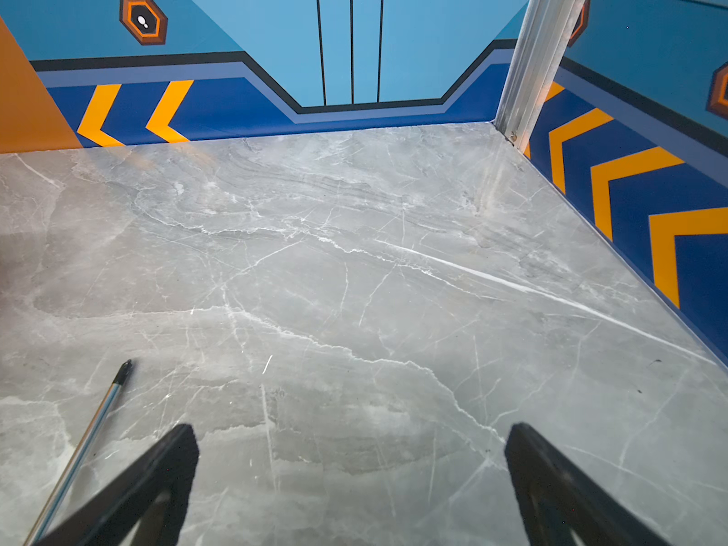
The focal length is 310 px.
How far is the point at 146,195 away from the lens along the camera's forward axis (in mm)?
301

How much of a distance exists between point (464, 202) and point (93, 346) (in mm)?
311

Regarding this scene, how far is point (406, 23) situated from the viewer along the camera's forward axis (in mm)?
366

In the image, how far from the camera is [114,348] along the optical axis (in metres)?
0.196

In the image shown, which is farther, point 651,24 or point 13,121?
point 13,121

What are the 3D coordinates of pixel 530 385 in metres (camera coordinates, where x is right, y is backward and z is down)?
(0.098, -0.185, 0.062)

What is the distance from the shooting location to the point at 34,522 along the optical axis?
0.140 meters

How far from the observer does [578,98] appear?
1.180 feet

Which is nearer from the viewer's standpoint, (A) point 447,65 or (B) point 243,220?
(B) point 243,220

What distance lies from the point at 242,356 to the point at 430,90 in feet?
1.321

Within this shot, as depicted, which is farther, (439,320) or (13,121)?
(13,121)

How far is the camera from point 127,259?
245mm

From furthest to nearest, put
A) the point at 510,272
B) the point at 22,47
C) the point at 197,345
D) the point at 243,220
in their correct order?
the point at 22,47 > the point at 243,220 > the point at 510,272 > the point at 197,345

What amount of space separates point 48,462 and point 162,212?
0.194 meters

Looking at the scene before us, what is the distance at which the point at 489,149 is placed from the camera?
36.3 cm

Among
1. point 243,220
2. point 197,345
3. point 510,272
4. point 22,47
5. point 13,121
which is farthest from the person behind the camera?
point 13,121

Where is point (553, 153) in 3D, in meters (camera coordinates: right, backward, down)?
(0.246, -0.400, -0.147)

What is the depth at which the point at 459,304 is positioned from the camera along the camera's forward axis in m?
0.221

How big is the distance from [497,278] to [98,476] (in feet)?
0.873

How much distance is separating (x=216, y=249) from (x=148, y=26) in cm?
27.3

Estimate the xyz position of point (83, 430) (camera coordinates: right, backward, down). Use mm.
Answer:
(-153, -165, 80)

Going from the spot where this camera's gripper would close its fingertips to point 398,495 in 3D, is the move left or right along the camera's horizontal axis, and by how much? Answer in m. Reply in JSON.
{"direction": "right", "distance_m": 0.019}

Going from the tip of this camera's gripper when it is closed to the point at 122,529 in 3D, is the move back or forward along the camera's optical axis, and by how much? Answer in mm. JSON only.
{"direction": "back", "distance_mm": 33}

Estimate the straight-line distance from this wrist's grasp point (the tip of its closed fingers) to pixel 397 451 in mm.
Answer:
80

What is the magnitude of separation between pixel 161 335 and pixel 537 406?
23.7 cm

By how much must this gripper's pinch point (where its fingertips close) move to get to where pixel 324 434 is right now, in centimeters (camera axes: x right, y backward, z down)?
(-1.9, -7.1, 3.3)

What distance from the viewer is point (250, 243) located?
10.15 inches
